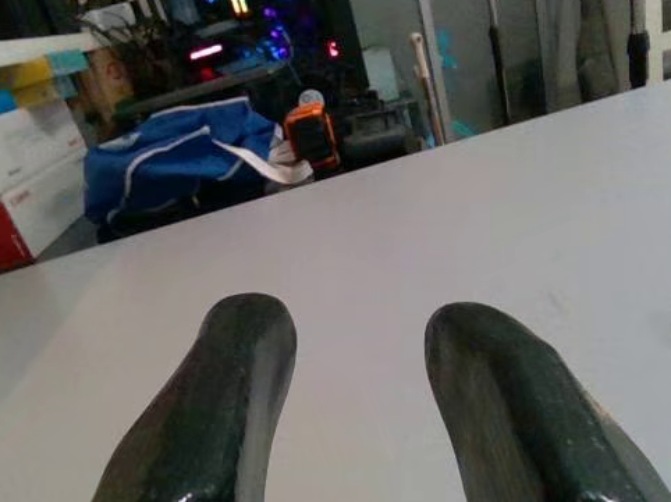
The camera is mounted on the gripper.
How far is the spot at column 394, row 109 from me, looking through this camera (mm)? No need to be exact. 944 millimeters.
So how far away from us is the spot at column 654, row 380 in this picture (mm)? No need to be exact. 288 millimeters.
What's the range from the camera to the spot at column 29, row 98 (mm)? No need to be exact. 951 millimeters.
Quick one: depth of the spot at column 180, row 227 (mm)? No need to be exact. 783 millimeters.
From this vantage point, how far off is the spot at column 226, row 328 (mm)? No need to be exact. 84 millimeters.
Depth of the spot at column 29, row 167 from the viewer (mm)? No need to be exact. 915 millimeters.
